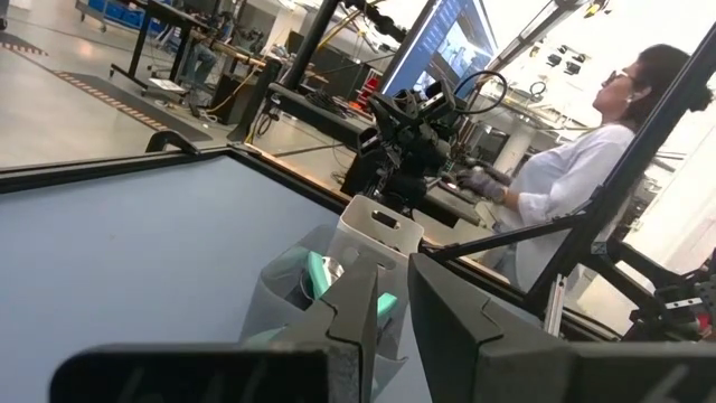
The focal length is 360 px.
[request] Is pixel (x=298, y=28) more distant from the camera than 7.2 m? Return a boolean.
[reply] false
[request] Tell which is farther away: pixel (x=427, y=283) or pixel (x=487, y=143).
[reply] pixel (x=487, y=143)
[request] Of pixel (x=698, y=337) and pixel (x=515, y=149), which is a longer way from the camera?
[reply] pixel (x=515, y=149)
